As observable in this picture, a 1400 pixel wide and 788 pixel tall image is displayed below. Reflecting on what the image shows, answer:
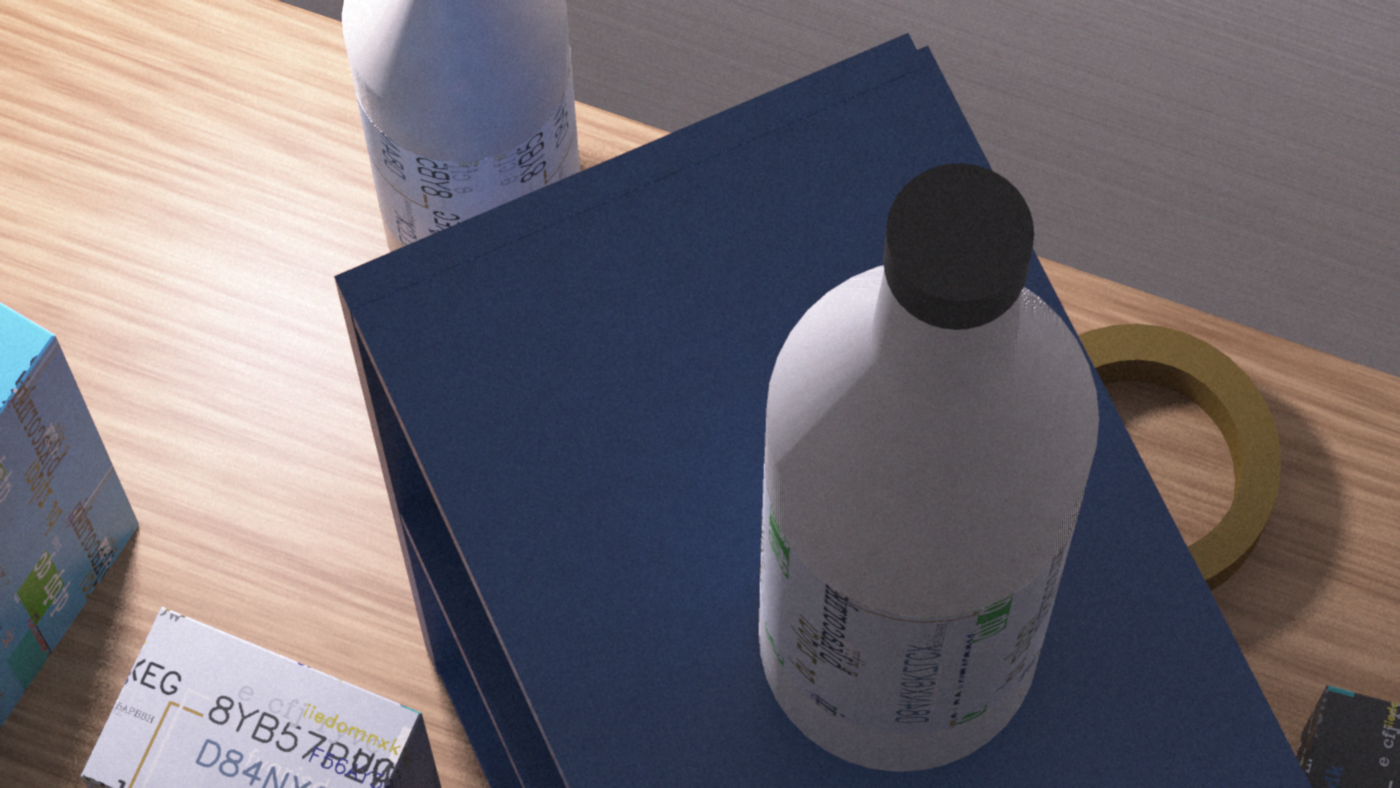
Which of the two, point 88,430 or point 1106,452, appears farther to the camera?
point 88,430

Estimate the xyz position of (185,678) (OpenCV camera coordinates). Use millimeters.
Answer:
(-169, 93, 1365)

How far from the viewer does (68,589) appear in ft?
4.941

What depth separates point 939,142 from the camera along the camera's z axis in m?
1.176

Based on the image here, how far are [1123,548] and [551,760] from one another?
249 millimetres

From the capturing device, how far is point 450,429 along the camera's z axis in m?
1.148

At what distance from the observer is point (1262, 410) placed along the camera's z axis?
153.2cm

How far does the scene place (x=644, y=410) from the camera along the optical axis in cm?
115.0

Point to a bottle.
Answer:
(922,484)

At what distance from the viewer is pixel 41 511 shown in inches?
56.33

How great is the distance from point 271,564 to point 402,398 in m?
0.400

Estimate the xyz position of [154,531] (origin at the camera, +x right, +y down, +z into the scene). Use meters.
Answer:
(-0.202, 0.051, 1.544)

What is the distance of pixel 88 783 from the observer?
53.57 inches

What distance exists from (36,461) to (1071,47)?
2.147 feet

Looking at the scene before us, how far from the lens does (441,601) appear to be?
1.328 m

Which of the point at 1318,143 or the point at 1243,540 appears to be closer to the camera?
the point at 1243,540

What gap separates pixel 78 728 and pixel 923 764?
1.640 feet

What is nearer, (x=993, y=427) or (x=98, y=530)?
(x=993, y=427)
